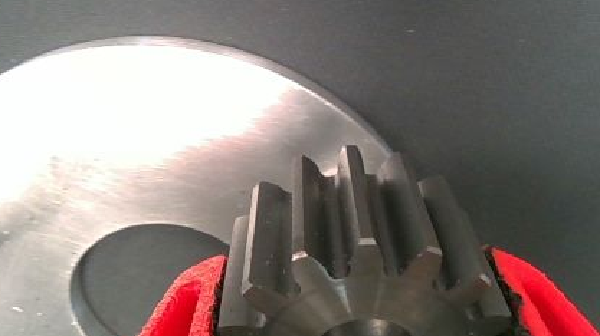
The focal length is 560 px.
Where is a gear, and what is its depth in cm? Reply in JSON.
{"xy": [363, 306], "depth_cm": 7.6}
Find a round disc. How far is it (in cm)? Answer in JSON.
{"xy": [101, 138], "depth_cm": 12.1}
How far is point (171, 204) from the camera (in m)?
0.129
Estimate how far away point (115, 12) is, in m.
0.116
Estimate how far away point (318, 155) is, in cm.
12.4
